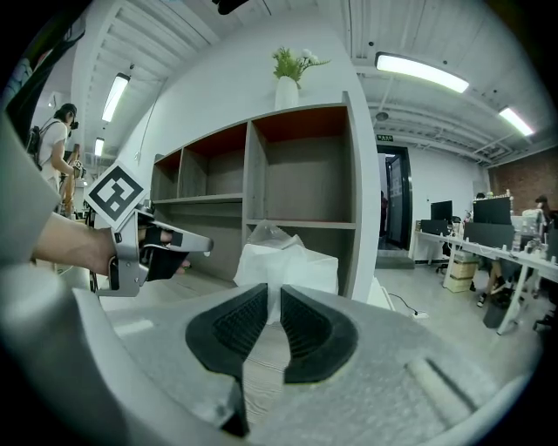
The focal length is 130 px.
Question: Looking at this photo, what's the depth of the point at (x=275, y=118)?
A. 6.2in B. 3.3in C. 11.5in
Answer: C. 11.5in

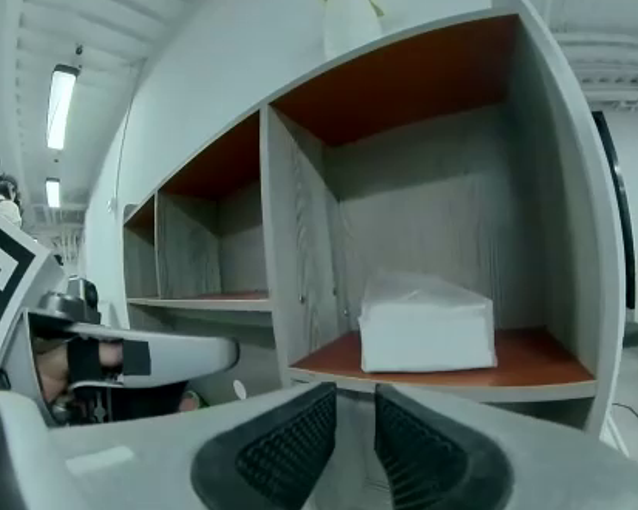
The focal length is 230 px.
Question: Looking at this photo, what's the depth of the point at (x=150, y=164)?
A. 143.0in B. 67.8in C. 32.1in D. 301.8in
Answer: C. 32.1in

